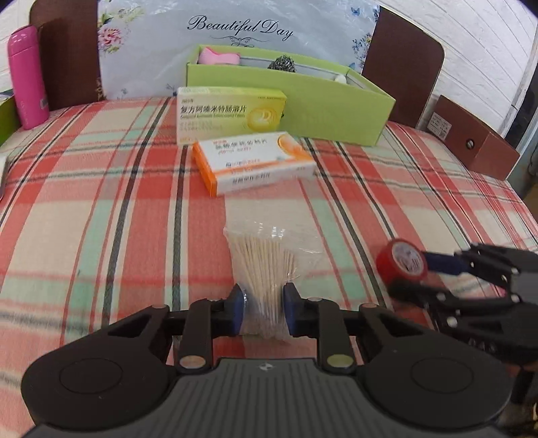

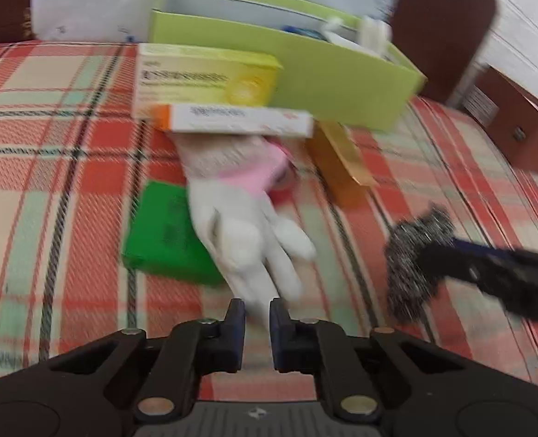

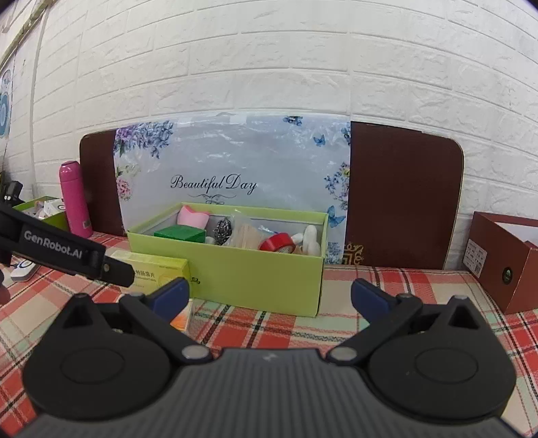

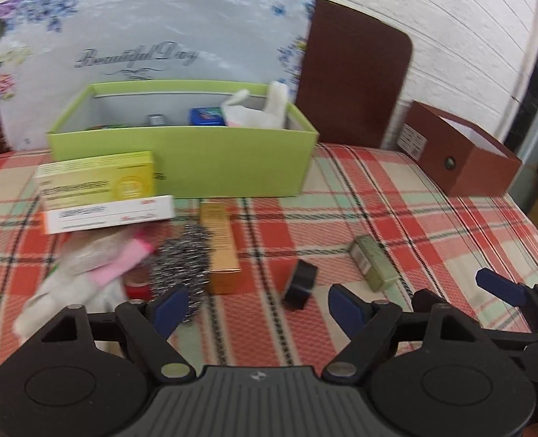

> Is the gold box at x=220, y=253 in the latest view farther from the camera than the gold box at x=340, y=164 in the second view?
No.
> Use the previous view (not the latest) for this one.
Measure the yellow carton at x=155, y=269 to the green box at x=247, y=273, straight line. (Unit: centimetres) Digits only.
12.3
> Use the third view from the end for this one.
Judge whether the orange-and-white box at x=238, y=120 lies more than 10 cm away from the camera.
Yes.
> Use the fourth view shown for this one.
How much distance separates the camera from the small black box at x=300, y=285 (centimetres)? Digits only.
22.1
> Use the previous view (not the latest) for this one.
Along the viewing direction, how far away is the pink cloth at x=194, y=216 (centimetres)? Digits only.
44.9
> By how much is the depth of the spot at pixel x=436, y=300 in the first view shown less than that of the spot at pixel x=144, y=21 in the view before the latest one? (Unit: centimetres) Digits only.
25.7
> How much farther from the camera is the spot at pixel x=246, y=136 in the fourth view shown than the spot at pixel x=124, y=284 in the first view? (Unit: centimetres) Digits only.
11.3
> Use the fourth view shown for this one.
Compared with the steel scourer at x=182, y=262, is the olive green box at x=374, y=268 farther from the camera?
Yes.
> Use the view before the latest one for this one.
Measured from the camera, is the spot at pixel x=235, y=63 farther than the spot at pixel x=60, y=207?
No.
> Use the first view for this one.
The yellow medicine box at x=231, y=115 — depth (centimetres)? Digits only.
25.4
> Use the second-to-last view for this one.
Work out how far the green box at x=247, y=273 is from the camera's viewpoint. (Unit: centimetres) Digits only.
29.8
